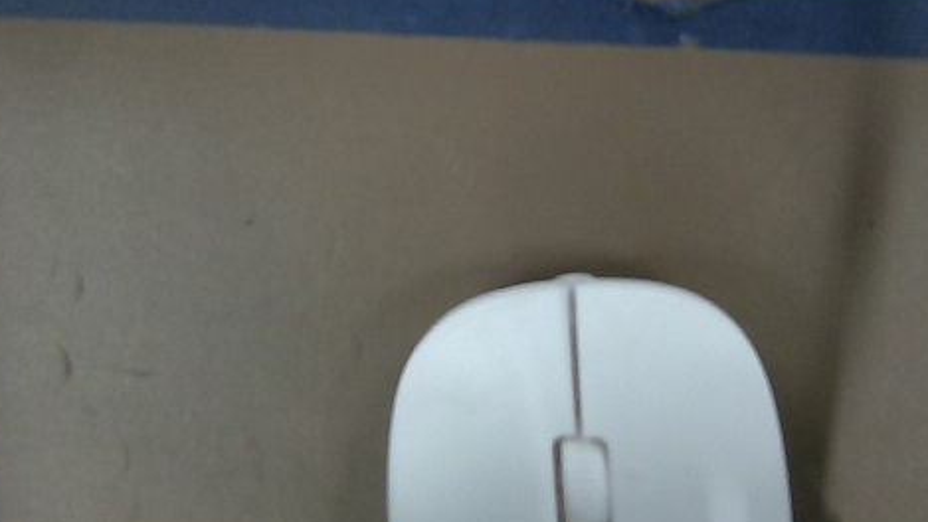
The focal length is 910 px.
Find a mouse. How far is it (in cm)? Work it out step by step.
Pixel: (590, 501)
Opposite edges: (388, 507), (790, 507)
Apparent size = 790 − 388 = 402 px
Actual size ≈ 5.7 cm
Depth = focal length × actual size / apparent size = 910 × 5.7 / 402 = 12.9 cm
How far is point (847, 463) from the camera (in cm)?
14.7
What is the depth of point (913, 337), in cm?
14.1
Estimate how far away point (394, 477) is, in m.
0.131
